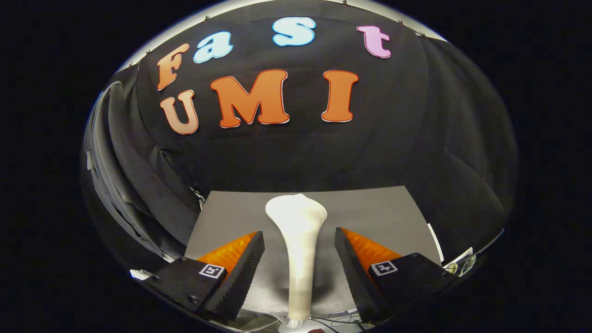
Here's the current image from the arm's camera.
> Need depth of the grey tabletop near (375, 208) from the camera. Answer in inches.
13.9in.
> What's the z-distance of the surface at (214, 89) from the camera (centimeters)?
58.7cm.
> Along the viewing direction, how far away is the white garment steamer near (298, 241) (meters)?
0.242m.
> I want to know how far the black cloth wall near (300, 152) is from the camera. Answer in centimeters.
91.7cm.
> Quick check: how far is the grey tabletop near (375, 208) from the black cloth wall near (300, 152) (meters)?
0.647m.
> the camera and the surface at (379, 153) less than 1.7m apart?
Yep.
